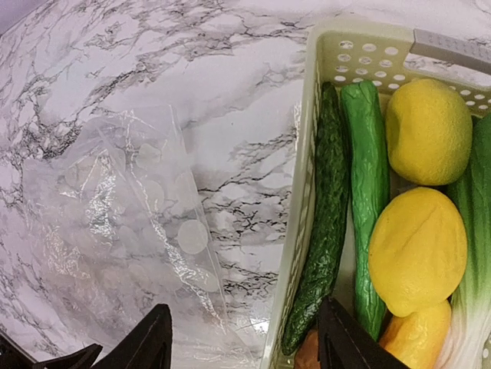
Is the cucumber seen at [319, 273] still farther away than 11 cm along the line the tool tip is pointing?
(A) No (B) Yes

(A) No

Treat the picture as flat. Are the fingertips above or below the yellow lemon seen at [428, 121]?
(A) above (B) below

(B) below

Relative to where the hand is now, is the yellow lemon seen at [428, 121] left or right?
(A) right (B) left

(A) right

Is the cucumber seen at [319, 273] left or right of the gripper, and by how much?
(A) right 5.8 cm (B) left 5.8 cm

(A) right 5.8 cm

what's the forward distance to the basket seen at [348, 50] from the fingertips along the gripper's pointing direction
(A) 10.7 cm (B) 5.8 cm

(A) 10.7 cm

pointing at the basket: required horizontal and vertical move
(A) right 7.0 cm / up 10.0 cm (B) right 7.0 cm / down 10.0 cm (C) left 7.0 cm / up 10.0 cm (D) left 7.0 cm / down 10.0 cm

(A) right 7.0 cm / up 10.0 cm

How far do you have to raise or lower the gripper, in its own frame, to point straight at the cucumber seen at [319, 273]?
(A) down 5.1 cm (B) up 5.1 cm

(A) down 5.1 cm

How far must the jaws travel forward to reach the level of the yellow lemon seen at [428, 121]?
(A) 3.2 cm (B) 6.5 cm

(B) 6.5 cm

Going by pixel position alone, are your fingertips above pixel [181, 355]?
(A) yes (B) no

(A) yes

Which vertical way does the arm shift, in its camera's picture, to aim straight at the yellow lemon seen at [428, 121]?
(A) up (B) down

(A) up

